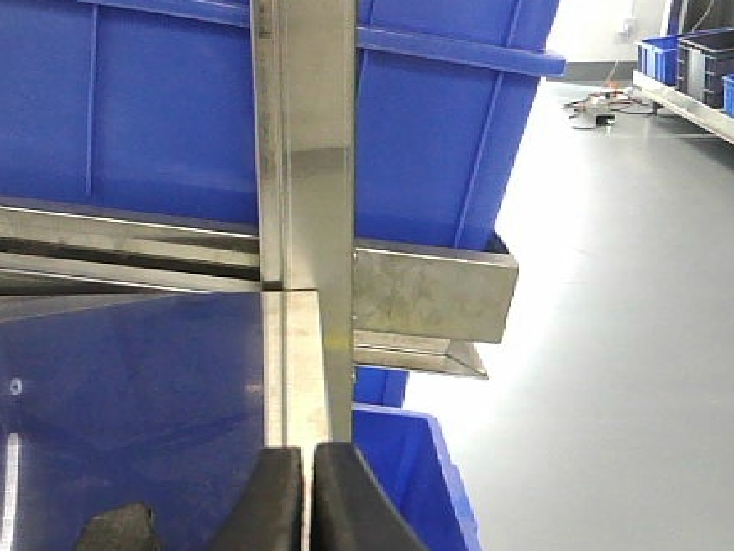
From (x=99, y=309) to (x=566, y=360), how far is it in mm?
1934

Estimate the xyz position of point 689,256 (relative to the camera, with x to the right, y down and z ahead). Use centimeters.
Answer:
(111.5, -6.5, 299.8)

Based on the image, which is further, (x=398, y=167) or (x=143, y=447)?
(x=398, y=167)

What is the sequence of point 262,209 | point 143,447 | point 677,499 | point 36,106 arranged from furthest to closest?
point 677,499, point 36,106, point 262,209, point 143,447

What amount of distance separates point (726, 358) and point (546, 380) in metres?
0.519

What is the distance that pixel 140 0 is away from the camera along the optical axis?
1.826ft

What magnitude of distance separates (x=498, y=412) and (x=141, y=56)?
5.377 feet

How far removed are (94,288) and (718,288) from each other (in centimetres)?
255.0

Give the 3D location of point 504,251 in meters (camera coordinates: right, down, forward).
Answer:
(0.110, -0.019, 0.676)

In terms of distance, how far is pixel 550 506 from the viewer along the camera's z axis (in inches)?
69.04

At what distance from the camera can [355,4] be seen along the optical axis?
0.498m

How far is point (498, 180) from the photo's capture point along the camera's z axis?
0.663 metres

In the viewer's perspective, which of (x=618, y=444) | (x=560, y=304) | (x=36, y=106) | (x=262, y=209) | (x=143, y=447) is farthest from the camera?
(x=560, y=304)

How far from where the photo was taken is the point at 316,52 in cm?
50.8

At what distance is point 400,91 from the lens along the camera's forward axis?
620 mm

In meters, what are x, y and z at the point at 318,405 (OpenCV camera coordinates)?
(-0.026, 0.070, 0.441)

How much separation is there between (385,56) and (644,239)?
2.722 metres

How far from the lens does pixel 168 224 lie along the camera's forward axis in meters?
0.601

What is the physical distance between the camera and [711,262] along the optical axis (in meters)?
2.939

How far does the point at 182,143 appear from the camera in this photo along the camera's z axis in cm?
61.7

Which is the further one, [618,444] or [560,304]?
[560,304]

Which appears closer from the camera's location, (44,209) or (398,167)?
(44,209)

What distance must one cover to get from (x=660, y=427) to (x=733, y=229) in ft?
4.811
